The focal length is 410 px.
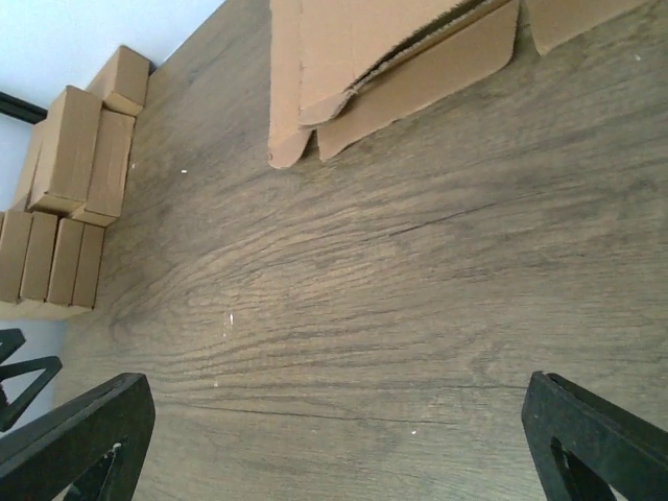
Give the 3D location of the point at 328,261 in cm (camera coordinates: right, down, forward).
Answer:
(-0.3, 0.9, 32.4)

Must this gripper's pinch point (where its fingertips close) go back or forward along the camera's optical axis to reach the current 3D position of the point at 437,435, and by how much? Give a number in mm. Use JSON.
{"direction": "forward", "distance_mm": 142}

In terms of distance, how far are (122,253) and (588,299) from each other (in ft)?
1.964

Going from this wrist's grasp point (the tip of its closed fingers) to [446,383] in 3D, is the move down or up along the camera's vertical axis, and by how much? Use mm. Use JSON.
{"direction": "down", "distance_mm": 44}

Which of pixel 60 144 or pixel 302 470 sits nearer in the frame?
pixel 302 470

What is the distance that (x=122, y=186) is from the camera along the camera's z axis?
654mm

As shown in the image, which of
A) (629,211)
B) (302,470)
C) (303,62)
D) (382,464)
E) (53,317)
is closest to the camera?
(629,211)

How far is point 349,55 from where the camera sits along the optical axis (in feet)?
1.138

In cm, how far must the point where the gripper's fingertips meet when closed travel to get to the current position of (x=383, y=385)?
18.4

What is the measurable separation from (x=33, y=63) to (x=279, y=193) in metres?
0.619

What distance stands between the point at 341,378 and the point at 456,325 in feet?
0.312

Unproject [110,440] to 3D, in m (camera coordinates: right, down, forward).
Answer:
(-0.046, 0.039, 0.083)

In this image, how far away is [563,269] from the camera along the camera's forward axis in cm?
21.0

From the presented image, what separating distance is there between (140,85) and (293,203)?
0.481m

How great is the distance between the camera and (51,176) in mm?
580

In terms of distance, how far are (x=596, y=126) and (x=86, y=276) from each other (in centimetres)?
68.4

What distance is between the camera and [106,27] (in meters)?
0.629

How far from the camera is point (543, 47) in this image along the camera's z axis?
226 millimetres

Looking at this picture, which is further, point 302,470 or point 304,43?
point 304,43

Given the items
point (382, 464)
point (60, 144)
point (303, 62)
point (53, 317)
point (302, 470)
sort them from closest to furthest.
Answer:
point (382, 464) < point (302, 470) < point (303, 62) < point (60, 144) < point (53, 317)

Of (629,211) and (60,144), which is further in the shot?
(60,144)

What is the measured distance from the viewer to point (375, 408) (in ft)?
0.880

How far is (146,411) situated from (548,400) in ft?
0.303

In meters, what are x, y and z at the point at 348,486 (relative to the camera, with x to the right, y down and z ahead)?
(0.011, 0.158, 0.269)

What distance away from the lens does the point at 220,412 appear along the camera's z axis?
375mm

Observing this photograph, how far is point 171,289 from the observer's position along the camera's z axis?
0.483 meters

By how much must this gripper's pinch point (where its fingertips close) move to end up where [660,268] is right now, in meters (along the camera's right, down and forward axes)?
(0.148, -0.026, 0.089)
